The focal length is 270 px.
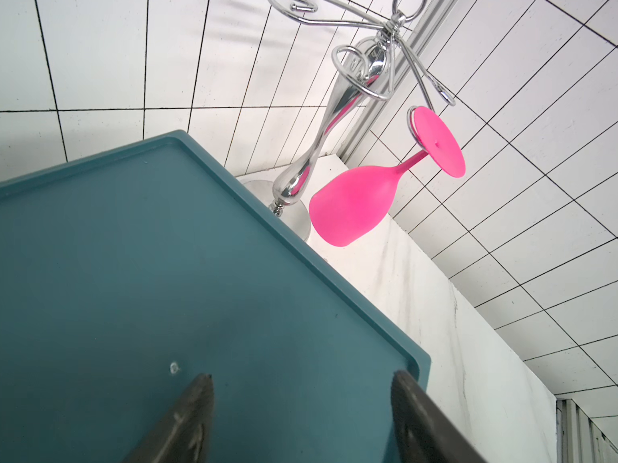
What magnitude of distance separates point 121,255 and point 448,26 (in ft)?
2.105

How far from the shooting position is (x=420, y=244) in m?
0.682

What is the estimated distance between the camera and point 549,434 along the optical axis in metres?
0.505

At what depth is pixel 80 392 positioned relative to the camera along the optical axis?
0.301 ft

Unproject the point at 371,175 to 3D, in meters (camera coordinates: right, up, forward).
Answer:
(0.069, 0.058, 0.304)

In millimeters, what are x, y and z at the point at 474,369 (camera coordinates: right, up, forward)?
(298, -235, 506)

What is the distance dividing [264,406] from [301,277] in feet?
0.198

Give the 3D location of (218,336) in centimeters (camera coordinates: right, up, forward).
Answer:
(-4.0, -4.3, 11.7)

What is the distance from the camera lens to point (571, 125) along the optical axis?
0.457 metres

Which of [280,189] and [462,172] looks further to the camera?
[280,189]

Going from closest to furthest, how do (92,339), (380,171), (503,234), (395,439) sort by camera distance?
(92,339)
(395,439)
(380,171)
(503,234)

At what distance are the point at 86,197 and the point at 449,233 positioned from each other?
2.166 feet

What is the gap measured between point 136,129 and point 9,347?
276mm

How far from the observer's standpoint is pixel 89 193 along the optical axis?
0.414 ft

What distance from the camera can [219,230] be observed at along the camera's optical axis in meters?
0.143

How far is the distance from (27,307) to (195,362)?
2.61 inches

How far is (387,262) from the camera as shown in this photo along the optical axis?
0.558 m

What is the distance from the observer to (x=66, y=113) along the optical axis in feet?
0.796

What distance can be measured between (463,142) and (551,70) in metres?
0.152

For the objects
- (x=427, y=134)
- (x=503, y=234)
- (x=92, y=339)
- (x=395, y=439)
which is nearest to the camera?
(x=92, y=339)

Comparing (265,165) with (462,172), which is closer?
(462,172)

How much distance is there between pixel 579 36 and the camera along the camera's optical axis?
42.2cm

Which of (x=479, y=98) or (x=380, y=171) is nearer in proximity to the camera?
(x=380, y=171)
